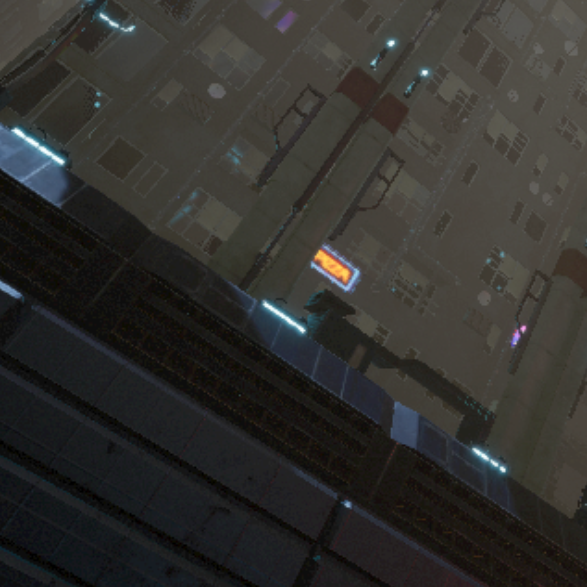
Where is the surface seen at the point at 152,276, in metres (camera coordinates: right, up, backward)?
(-2.36, 0.37, -10.81)

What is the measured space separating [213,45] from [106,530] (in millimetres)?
18613

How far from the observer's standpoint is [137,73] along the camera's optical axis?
20.2 meters

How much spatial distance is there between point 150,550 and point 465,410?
972 centimetres

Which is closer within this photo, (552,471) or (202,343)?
(202,343)

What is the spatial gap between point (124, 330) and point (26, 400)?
70.4 inches

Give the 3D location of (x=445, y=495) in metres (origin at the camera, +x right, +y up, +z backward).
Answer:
(3.02, -3.85, -11.93)

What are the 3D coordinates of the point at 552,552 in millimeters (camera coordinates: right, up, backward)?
(5471, -5333, -12644)

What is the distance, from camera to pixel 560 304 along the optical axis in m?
18.0

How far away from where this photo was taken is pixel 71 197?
10.7 m

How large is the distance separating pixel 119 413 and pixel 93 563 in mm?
2010

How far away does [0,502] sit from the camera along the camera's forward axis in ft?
30.6

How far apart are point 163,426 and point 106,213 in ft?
12.5

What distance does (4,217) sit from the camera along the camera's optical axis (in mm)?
10317

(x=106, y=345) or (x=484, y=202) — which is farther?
(x=484, y=202)

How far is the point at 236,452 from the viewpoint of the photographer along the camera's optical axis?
10.3 metres

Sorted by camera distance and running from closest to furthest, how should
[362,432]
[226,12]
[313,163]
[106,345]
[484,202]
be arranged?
[106,345], [362,432], [313,163], [226,12], [484,202]

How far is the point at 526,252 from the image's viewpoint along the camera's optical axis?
26178mm

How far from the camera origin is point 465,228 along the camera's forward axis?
997 inches

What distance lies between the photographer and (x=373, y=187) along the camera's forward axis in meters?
24.2

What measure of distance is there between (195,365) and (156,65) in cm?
1416

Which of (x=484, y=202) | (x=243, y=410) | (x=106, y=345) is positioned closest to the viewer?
(x=106, y=345)

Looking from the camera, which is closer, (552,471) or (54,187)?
(54,187)
